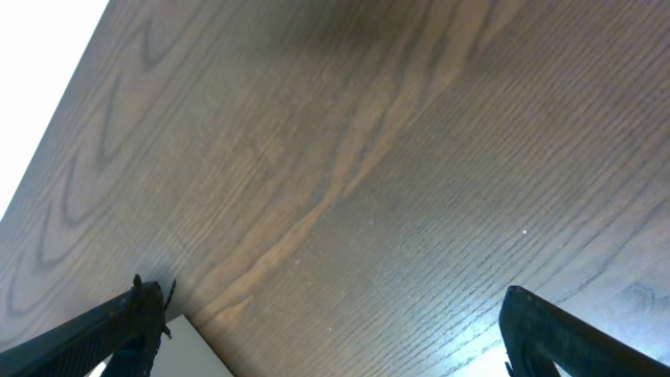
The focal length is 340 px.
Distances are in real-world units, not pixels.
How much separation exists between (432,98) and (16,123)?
19.44 inches

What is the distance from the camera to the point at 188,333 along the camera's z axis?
0.355m

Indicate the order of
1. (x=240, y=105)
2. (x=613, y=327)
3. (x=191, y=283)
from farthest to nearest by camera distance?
(x=191, y=283) > (x=240, y=105) > (x=613, y=327)

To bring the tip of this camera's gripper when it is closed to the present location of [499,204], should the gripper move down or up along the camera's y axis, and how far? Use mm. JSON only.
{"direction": "up", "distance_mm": 22}

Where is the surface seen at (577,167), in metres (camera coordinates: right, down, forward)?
(0.167, -0.013, 0.229)

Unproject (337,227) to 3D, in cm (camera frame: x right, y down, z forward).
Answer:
(0.5, 3.6, 29.7)

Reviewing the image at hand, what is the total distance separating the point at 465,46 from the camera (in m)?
0.249

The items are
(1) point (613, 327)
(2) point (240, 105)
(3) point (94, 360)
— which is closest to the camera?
(3) point (94, 360)

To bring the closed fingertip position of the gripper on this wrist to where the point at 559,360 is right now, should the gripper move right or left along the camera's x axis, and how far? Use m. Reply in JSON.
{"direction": "right", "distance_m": 0.049}

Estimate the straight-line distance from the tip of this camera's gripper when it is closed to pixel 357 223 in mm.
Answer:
197

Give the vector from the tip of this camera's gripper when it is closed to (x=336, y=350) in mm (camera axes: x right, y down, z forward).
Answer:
(4, 113, 212)

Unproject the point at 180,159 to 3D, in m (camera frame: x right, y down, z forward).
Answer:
(-0.160, -0.029, 0.358)

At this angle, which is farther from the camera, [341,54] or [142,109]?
[142,109]

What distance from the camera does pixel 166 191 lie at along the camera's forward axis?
14.51 inches

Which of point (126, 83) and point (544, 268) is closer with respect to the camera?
point (544, 268)

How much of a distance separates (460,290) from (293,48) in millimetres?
246

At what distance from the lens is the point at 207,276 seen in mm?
356

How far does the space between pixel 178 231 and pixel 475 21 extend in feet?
1.120

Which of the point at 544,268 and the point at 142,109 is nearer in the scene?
the point at 544,268

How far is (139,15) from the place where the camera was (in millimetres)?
363

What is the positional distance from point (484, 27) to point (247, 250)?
0.278 m

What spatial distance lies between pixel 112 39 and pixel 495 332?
0.482 metres

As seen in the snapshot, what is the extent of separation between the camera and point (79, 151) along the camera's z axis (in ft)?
1.371

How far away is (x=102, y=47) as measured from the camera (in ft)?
1.276

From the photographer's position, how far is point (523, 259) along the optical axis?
0.802ft

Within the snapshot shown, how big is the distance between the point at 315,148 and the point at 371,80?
2.91 inches

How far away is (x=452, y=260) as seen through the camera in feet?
0.864
